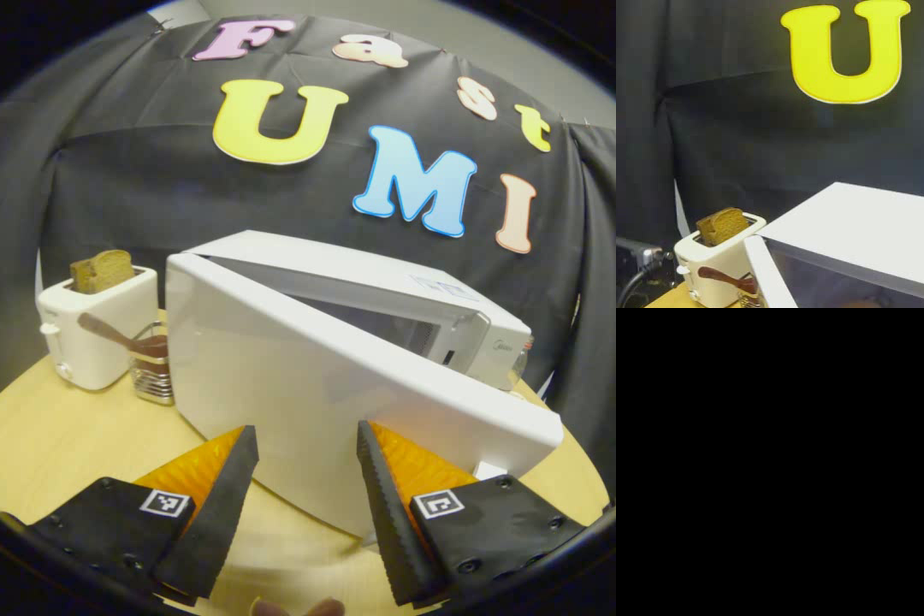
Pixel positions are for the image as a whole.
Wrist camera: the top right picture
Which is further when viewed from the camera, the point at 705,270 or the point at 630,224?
the point at 630,224

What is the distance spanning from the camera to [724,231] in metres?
0.65

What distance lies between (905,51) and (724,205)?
2.333ft

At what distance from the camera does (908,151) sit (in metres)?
0.69

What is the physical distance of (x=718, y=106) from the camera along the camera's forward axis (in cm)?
96.1

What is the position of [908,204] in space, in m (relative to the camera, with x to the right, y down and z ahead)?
(0.242, 0.095, 0.512)

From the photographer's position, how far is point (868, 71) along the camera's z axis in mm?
711

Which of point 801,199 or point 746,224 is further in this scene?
point 801,199

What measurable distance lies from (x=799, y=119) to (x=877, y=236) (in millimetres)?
489

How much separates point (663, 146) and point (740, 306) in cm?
64.5

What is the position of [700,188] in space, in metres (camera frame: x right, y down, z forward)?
(-0.224, 0.119, 0.996)

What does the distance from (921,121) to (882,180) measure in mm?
196

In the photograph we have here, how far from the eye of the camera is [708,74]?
0.95 meters

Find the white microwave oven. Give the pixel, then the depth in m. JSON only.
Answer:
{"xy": [917, 245], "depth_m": 0.379}

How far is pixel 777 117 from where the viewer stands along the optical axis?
2.864 feet

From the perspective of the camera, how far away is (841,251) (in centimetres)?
40.1

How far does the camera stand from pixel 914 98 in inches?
26.06

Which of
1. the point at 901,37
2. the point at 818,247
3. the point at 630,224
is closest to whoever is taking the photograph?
the point at 818,247
